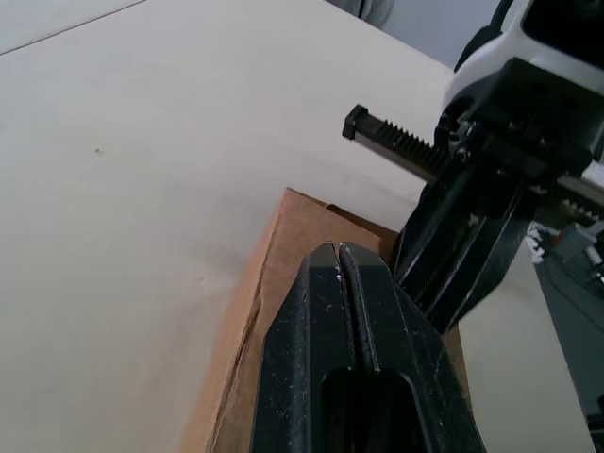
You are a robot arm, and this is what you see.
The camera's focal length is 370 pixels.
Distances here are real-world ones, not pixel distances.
The distance of pixel <32, 427> from pixel <365, 311> is about 4.3 in.
The actual distance between pixel <579, 426> and pixel <544, 331> is close to 2.2 in.
Between pixel <146, 410> and pixel <544, 331>, the one lying at greater depth is pixel <544, 331>.
distance from pixel <234, 399> to pixel <166, 338> is roughly 2.7 in
Comparing pixel <365, 311> and pixel <579, 426>, the smaller distance from the camera belongs to pixel <365, 311>.
